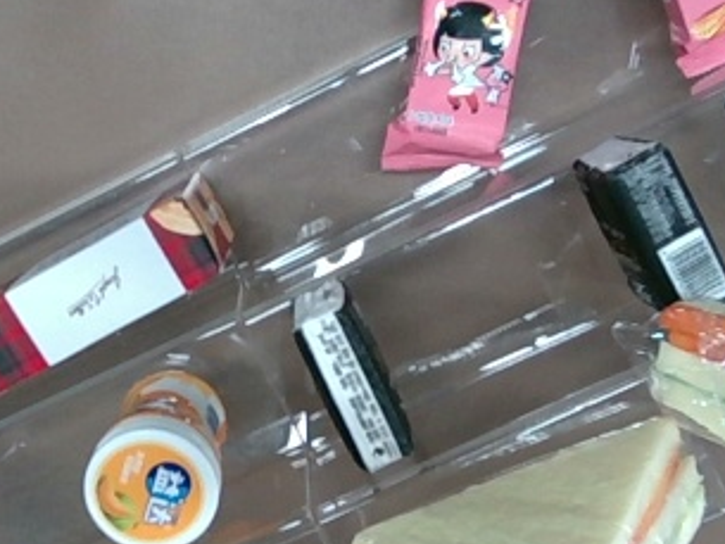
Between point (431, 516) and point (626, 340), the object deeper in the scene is point (626, 340).
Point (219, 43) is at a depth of 49.2 cm.
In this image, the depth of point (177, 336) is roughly 49.6 cm.
